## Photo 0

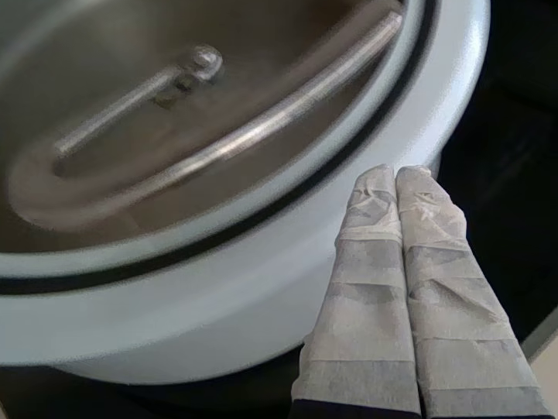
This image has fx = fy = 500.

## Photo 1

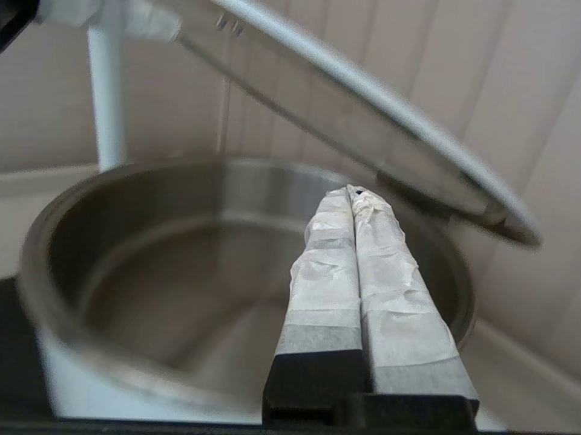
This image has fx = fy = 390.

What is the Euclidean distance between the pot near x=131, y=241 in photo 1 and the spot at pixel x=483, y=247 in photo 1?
35.8 centimeters
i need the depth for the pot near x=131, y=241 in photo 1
39.3 centimeters
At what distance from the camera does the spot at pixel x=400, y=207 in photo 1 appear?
40.2 centimeters
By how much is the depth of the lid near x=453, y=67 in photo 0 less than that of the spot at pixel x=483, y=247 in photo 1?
20.3 centimeters
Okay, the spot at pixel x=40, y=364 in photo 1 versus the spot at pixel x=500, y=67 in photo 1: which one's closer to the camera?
the spot at pixel x=40, y=364 in photo 1
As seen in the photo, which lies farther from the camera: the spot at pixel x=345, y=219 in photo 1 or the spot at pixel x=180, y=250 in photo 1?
the spot at pixel x=180, y=250 in photo 1
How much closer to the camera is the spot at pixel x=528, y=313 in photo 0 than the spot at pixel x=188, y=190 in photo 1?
16.8 centimeters
